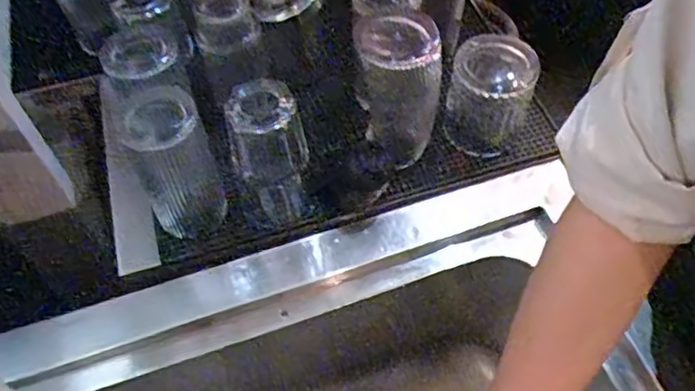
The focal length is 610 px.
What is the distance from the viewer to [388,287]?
59.3 cm

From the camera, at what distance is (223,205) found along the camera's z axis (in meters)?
0.580

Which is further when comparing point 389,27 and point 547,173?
point 547,173

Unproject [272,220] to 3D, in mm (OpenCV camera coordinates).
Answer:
(-73, 24, 596)

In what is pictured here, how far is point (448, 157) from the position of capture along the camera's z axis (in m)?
0.631

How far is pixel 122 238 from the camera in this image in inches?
22.49

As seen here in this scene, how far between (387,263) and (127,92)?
281mm

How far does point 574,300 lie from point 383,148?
0.265 meters

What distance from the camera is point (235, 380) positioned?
0.705 m

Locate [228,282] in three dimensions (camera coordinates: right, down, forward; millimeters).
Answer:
(-111, 81, 572)

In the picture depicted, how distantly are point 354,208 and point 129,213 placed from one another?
0.211m

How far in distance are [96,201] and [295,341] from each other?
37.2 cm

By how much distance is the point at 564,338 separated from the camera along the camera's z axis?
0.414 metres

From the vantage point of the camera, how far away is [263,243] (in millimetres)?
606

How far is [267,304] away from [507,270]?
0.804ft

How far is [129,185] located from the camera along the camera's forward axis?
0.552 metres

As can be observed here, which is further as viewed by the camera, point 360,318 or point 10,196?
point 10,196

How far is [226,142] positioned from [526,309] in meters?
0.287

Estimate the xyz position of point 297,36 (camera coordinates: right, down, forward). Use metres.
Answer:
(-0.051, -0.163, 0.630)

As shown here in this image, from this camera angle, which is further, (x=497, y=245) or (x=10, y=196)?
(x=10, y=196)

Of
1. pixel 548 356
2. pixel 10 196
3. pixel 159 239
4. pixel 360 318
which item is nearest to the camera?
pixel 548 356

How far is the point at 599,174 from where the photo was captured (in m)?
0.367

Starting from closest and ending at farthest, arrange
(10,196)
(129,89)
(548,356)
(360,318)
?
(548,356) → (129,89) → (360,318) → (10,196)
